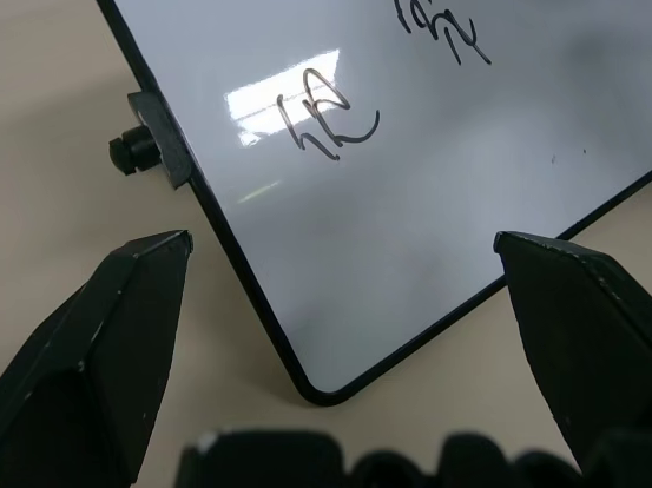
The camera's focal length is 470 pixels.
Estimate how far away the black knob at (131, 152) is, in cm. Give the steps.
Actual span ≈ 1.5 cm
Edges: (112, 162), (155, 141)
Span in the image = sqrt((155 - 112)^2 + (162 - 141)^2) = 48 px
Distance from the camera = focal length * actual span / span in the image = 470 * 1.5 / 48 = 14.7 cm
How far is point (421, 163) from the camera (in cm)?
18.4
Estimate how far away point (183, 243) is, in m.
0.103
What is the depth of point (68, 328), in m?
0.064
